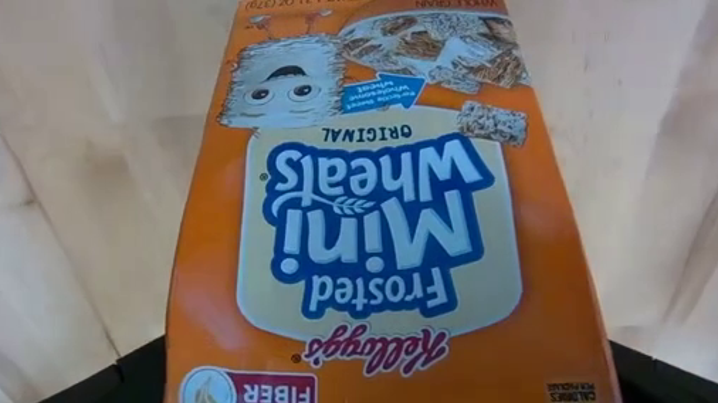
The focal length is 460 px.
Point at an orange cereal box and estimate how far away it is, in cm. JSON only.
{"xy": [390, 381], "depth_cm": 6.3}
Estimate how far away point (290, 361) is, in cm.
6.5
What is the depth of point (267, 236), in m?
0.07
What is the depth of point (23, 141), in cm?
18.0
